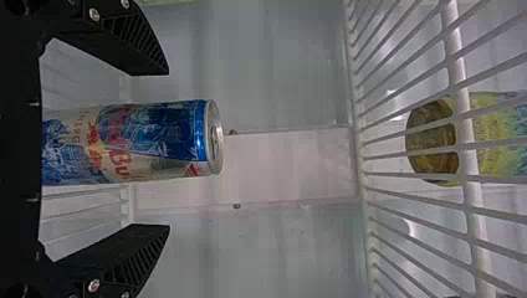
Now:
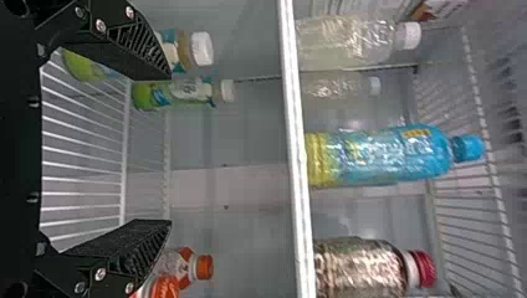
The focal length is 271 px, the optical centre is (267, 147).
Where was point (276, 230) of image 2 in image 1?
[327, 245]
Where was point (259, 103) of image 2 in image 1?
[292, 22]
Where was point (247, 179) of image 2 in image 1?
[277, 157]
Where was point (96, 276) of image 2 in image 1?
on the gripper
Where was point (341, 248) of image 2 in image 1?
out of view
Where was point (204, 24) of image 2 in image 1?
out of view
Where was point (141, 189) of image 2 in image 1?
hidden
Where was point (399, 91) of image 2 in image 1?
out of view
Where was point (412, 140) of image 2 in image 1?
out of view
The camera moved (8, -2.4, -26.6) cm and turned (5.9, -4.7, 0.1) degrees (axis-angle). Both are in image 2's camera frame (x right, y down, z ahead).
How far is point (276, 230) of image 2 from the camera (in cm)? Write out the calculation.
In image 1: (327, 245)
Lens distortion: small
With the camera's turn undone = (327, 245) rotated by (-5.9, 4.7, -0.1) degrees = (354, 280)
Disparity in x = 354 - 276 = 78 px
Pixels from centre = 354 - 267 = 87 px
Depth = (focal length · move right - pixels from centre · move ahead) / disparity = (271 · 8 - 87 · (-26.6)) / 78 = (2168 - (-2314.2)) / 78 = 4482.2 / 78 = 57.5 cm
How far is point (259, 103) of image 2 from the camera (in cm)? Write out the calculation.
In image 1: (292, 22)
Lens distortion: small
With the camera's turn undone = (292, 22) rotated by (-5.9, 4.7, -0.1) degrees = (313, 53)
Disparity in x = 313 - 259 = 54 px
Pixels from centre = 313 - 267 = 46 px
Depth = (focal length · move right - pixels from centre · move ahead) / disparity = (271 · 8 - 46 · (-26.6)) / 54 = (2168 - (-1223.6)) / 54 = 3391.6 / 54 = 62.8 cm
